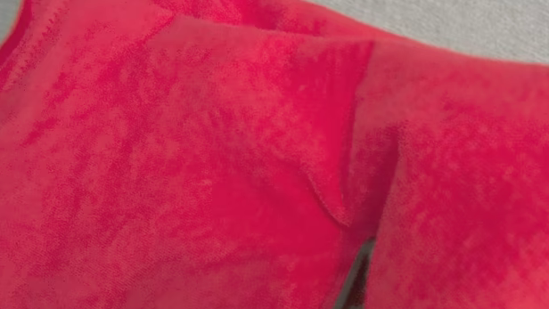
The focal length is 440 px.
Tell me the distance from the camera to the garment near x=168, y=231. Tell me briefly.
About 6.2 in.
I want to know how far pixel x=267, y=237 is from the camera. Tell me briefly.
About 5.8 in from the camera.
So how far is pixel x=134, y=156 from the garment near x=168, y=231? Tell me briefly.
roughly 1.2 in
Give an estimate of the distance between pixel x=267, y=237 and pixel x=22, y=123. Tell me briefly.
Roughly 3.6 in in a straight line.
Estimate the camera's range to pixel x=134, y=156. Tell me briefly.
Maybe 6.6 in.
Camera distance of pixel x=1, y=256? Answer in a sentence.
It's 6.5 in away.
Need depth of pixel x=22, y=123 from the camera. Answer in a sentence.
The camera is 6.8 in from pixel x=22, y=123.
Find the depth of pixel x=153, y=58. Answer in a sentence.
That's 6.8 in.
